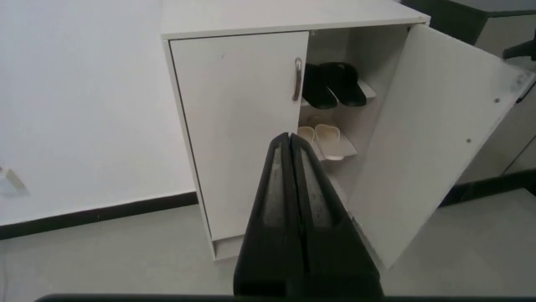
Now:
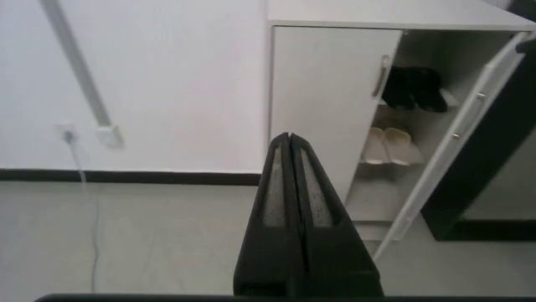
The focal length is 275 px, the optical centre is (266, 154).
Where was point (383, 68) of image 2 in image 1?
[298, 70]
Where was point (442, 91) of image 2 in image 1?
[360, 84]
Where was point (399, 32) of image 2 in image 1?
[307, 33]
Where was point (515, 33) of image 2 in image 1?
[412, 25]
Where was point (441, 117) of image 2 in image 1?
[363, 109]
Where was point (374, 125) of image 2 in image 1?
[301, 124]
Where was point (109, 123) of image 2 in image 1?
[0, 169]
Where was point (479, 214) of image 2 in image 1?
hidden
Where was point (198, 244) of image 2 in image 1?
[140, 284]
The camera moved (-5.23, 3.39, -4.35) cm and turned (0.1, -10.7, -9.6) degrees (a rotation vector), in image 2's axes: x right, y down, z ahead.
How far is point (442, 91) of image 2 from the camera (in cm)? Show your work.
In image 1: (360, 84)
Lens distortion: small
With the camera's turn undone = (360, 84) rotated by (-0.1, 10.7, 9.6) degrees = (434, 101)
Disparity in y = 101 - 91 = 10 px
Pixels from centre = 101 - 154 = -53 px
Depth = (focal length * move down - pixels from centre * move ahead) / disparity = (275 * 3.39 - (-53) * (-4.35)) / 10 = (932.25 - 230.55) / 10 = 701.7 / 10 = 70.2 cm
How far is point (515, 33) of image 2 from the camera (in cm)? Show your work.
In image 1: (412, 25)
Lens distortion: small
With the camera's turn undone = (412, 25) rotated by (-0.1, 10.7, 9.6) degrees = (509, 42)
Disparity in y = 42 - 33 = 9 px, too small to triangulate
Depth: about 50.3 cm
